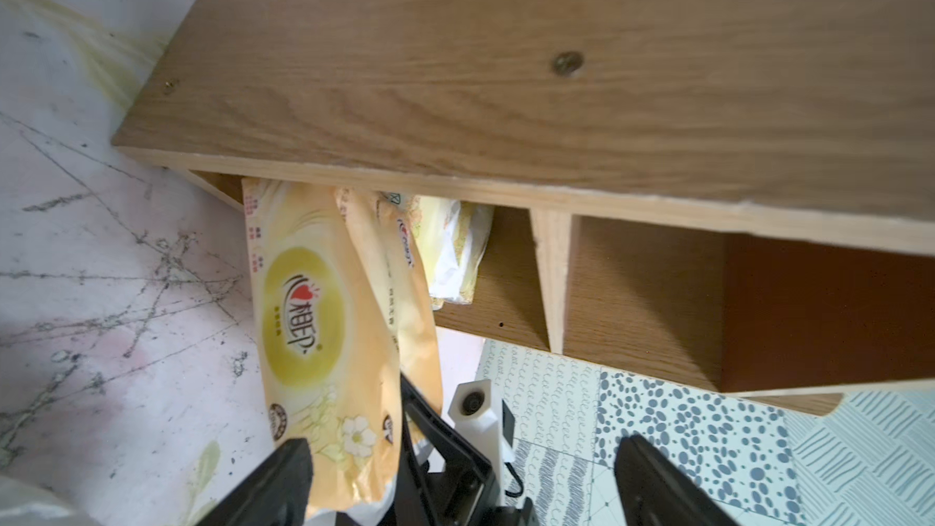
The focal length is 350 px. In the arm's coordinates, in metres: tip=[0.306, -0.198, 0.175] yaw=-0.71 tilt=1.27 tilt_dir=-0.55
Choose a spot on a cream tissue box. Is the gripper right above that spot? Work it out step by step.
Cream tissue box: pixel (316, 332)
Spot straight below the gripper: (88, 355)
Gap right in the image ≈ 0.019 m
Gap up in the image ≈ 0.015 m
Image right, in the arm's axes = (cos(yaw), sin(yaw)) = (cos(-0.71), sin(-0.71)) = (0.758, -0.652)
Image up, in the arm's axes = (-sin(yaw), cos(yaw)) = (0.652, 0.758)
Move = gap right · image right + gap up · image up = 0.019 · (0.758, -0.652) + 0.015 · (0.652, 0.758) = (0.024, -0.001) m
Target = tip + move = (0.306, -0.198) + (0.024, -0.001) = (0.330, -0.199) m
Length of the move = √(0.024² + (-0.001)²) = 0.024 m
Lined up (within 0.02 m)? 0.024 ≥ 0.02, so no
